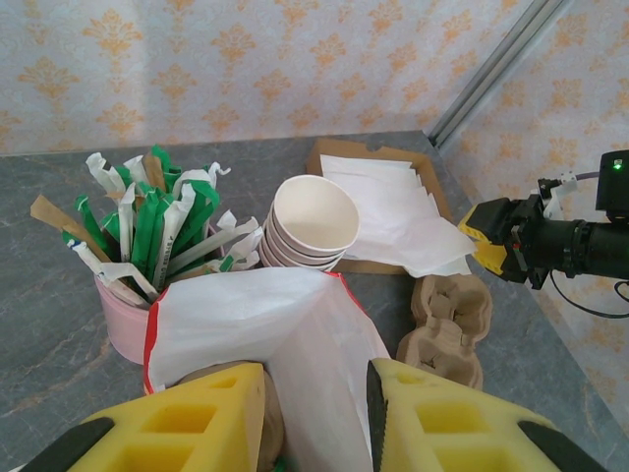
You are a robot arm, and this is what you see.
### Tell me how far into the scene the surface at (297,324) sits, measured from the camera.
30.6 centimeters

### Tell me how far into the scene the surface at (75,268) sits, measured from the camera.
44.2 centimeters

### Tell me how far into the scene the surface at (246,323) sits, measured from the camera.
25.1 centimeters

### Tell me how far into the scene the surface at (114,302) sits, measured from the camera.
29.8 centimeters

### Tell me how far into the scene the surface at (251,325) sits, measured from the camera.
26.3 centimeters

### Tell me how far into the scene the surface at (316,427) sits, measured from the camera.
31.5 centimeters

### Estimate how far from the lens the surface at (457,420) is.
7.1 centimeters

